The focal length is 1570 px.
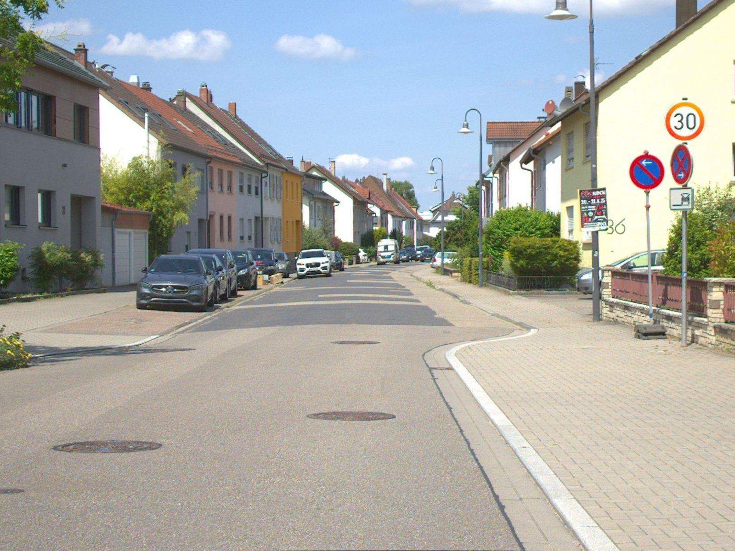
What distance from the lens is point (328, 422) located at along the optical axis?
14.1 m

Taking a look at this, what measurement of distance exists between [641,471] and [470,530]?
2.44m

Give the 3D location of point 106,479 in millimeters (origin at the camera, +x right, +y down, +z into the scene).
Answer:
(-1723, 1339, 10426)

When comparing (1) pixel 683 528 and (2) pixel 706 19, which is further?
(2) pixel 706 19

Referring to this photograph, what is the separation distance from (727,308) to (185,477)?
13338 millimetres

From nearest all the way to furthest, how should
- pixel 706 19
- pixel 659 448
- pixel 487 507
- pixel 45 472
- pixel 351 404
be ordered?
pixel 487 507 < pixel 45 472 < pixel 659 448 < pixel 351 404 < pixel 706 19

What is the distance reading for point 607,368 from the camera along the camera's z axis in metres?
19.6

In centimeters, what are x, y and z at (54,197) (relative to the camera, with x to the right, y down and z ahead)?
(-1066, -264, 5373)

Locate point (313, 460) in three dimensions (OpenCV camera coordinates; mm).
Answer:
(-390, 1342, 11522)

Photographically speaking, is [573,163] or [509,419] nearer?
[509,419]

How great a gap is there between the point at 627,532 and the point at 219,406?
24.7 ft

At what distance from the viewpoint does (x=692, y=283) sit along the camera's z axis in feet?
83.9

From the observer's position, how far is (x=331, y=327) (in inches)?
1179

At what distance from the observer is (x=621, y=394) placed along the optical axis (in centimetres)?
1625

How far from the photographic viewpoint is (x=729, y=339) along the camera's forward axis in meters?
22.2

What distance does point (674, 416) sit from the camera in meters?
14.1

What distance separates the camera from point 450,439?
42.2 feet

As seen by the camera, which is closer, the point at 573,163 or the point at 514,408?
the point at 514,408

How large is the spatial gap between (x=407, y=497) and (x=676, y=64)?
44.3m

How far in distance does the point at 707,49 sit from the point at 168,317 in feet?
78.3

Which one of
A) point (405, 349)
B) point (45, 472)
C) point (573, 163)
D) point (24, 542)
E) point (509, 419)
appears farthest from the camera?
point (573, 163)

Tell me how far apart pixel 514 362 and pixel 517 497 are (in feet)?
36.4

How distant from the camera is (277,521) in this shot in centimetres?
896
